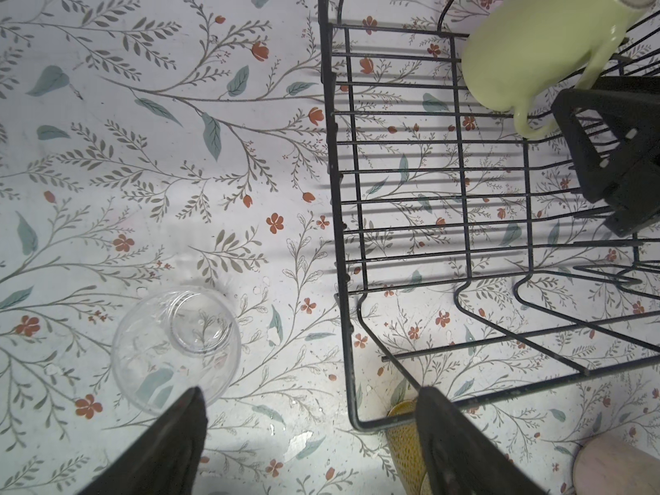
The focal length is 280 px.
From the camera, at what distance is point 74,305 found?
21.4cm

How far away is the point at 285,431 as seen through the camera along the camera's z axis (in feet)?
0.824

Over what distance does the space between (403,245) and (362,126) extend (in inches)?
4.58

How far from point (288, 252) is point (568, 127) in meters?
0.238

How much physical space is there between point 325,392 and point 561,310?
276 millimetres

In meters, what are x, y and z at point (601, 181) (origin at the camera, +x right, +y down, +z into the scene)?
(0.187, -0.043, 0.198)

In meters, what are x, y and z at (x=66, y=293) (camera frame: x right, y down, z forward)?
(-0.211, 0.035, 0.213)

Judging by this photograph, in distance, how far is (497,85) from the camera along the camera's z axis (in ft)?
0.836

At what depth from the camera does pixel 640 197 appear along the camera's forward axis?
0.583 feet

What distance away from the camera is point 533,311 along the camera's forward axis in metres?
0.312

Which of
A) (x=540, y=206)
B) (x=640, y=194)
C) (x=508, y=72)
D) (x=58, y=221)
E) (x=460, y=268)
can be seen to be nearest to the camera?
(x=640, y=194)

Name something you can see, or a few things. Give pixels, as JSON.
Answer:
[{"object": "clear glass", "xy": [175, 343]}]

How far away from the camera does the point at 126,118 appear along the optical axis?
0.734 feet

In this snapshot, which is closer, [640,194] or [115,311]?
[640,194]

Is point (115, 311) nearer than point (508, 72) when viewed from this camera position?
Yes

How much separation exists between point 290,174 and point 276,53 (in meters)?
0.106

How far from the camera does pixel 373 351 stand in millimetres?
271

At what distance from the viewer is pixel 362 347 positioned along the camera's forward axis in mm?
268
